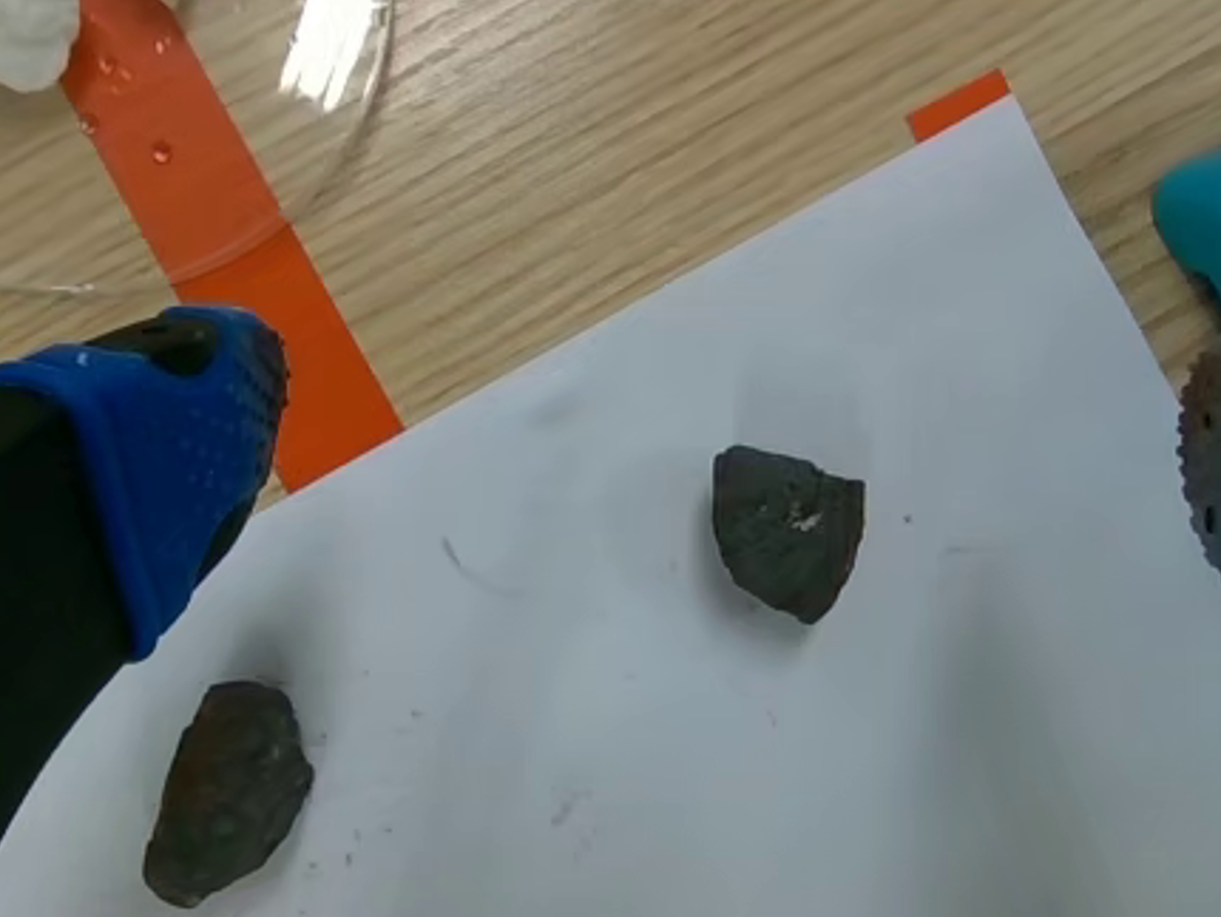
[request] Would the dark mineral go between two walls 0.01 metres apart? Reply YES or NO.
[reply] NO
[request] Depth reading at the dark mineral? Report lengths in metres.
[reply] Maybe 0.160 metres.
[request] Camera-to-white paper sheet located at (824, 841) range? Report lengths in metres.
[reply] Roughly 0.175 metres from the viewpoint.
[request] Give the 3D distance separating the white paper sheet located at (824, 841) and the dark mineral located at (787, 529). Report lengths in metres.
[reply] I get 0.055 metres.
